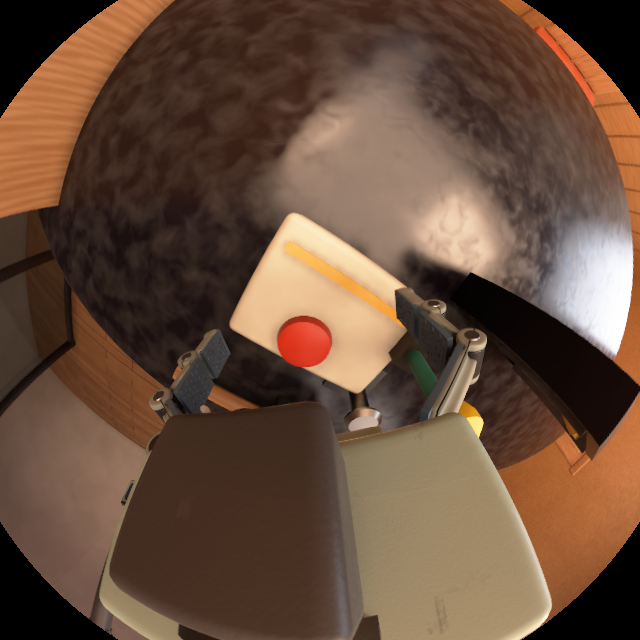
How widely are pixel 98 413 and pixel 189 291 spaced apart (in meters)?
3.19

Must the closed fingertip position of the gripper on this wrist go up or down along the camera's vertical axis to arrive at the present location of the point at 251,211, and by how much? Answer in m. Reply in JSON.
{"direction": "up", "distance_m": 0.128}

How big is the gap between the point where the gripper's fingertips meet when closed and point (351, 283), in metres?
0.06

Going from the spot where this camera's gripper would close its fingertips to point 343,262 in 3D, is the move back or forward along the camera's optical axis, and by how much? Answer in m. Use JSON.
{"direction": "forward", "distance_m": 0.031}

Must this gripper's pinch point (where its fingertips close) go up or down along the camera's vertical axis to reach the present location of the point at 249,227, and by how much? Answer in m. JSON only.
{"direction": "up", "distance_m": 0.111}

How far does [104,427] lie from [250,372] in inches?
124.93

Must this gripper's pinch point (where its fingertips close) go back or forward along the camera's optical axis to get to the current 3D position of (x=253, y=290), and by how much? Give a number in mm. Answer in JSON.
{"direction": "forward", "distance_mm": 42}

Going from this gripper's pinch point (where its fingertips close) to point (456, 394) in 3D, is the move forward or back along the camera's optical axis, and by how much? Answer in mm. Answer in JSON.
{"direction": "back", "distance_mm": 97}

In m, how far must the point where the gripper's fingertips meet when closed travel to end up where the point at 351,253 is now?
0.08

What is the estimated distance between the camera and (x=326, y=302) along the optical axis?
220mm

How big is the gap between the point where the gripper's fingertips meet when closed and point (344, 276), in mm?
62

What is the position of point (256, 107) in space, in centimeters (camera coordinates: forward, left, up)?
(17.7, 7.5, 24.9)

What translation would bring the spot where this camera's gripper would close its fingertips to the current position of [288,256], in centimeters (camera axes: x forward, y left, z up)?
(2.9, 1.9, 6.0)

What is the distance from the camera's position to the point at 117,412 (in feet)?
5.32

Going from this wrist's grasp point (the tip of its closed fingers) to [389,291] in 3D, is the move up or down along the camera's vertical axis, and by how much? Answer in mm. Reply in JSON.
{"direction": "up", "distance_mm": 30}

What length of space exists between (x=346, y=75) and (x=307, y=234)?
0.732 ft

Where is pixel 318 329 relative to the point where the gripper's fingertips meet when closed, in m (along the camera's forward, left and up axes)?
(0.047, -0.008, -0.007)

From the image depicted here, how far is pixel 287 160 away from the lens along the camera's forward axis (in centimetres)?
21.0

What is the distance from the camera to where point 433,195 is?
22.3cm

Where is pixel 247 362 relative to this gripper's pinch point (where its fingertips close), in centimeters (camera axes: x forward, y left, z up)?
(15.1, 9.8, -6.1)
